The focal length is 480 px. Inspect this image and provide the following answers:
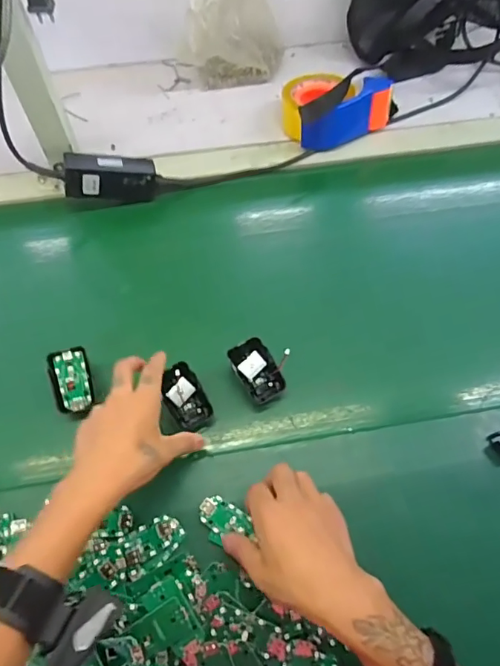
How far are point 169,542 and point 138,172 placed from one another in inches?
18.10

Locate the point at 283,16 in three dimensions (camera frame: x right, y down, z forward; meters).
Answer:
(0.057, -0.543, 0.852)

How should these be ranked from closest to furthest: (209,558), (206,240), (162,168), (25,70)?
(209,558), (25,70), (162,168), (206,240)

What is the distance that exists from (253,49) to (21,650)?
80.8 cm

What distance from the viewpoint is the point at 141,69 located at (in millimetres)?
825

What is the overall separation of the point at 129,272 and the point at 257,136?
1.435 ft

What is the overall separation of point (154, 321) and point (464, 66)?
0.746 meters

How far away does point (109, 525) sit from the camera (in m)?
0.461

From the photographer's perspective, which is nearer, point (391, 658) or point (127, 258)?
point (391, 658)

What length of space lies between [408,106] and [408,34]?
0.541 ft

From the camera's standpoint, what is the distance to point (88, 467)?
38.9cm

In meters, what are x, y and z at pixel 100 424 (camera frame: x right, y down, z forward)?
(-0.132, 0.081, 0.423)

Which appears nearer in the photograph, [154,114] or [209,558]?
[209,558]

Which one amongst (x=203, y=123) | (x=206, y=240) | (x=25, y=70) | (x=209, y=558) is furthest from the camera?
(x=206, y=240)

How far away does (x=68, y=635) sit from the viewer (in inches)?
12.84

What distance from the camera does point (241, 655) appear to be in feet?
1.336

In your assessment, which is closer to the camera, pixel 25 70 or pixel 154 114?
pixel 25 70

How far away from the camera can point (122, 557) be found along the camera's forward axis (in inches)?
17.23

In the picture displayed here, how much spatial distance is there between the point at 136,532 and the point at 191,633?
0.104 metres

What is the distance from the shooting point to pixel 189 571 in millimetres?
429

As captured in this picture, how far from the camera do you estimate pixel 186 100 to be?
0.788 m

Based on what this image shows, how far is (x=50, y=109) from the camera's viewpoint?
591mm

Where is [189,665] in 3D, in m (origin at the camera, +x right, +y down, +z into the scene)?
(-0.052, 0.286, 0.399)
